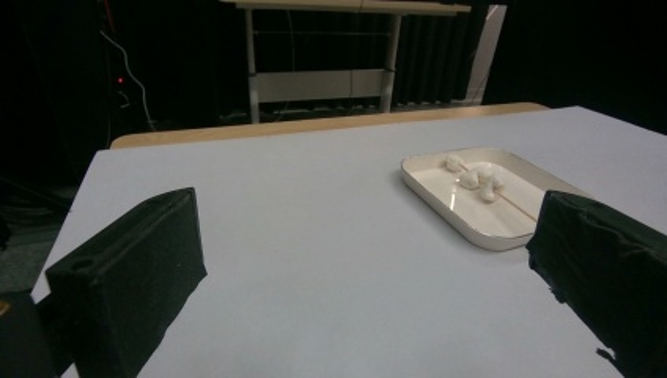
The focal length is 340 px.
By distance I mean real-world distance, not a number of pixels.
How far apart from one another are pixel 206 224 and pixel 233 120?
174.5 cm

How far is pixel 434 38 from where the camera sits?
229.8 cm

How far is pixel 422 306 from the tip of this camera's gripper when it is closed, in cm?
14.4

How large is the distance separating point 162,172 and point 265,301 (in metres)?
0.214

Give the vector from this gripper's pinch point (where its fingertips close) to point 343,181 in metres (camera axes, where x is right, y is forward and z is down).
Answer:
(0.001, 0.251, -0.015)

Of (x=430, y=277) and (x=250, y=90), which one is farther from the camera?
(x=250, y=90)

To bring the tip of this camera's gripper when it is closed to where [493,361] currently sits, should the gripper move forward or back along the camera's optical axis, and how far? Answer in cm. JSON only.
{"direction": "forward", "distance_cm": 8.3}

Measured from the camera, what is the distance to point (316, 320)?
0.215 metres

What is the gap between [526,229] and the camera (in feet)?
1.000

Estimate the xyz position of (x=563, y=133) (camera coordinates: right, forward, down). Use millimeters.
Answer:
(356, 525, -87)

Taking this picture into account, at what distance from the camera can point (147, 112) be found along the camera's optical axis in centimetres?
167.2

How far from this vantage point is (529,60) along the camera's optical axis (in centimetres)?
113.7

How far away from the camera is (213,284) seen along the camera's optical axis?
0.235m

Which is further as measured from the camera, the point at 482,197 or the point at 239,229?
the point at 482,197

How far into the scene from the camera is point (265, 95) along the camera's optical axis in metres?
1.786

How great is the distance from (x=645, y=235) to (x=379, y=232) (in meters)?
0.233

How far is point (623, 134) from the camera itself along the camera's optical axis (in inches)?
20.98

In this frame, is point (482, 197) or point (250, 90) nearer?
point (482, 197)

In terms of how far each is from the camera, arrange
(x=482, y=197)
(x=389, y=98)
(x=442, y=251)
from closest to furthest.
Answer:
(x=442, y=251) < (x=482, y=197) < (x=389, y=98)

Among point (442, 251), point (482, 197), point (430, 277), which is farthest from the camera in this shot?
point (482, 197)

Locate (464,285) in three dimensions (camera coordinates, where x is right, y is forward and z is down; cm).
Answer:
(9.5, 24.6, 7.0)

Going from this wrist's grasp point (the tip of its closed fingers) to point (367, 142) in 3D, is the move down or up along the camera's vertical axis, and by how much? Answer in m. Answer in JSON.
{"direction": "up", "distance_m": 0.070}

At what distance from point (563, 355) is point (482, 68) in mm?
2817

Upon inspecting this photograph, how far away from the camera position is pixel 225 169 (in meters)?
0.373

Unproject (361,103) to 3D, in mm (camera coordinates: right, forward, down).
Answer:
(174, 2177, -549)

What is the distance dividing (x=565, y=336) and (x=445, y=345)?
0.080m

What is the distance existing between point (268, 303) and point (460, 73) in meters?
2.681
